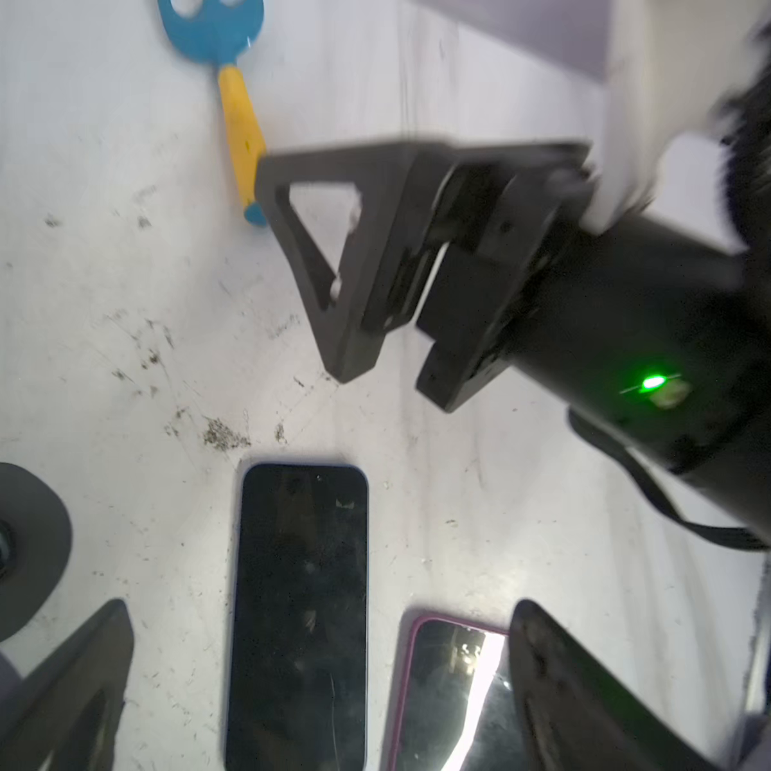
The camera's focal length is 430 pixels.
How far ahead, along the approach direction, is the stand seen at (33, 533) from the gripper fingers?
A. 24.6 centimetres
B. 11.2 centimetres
B. 11.2 centimetres
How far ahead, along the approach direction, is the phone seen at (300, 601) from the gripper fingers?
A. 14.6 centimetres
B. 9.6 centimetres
B. 9.6 centimetres
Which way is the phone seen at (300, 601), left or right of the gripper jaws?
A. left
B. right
A. left
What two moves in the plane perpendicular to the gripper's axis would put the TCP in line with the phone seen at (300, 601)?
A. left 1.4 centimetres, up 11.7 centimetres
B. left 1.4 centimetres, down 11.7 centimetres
B. left 1.4 centimetres, down 11.7 centimetres
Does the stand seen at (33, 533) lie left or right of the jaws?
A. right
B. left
B. left
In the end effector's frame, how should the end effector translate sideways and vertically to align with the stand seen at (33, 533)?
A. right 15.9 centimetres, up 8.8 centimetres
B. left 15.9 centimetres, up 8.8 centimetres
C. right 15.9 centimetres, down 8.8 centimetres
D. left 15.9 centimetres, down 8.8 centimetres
D. left 15.9 centimetres, down 8.8 centimetres
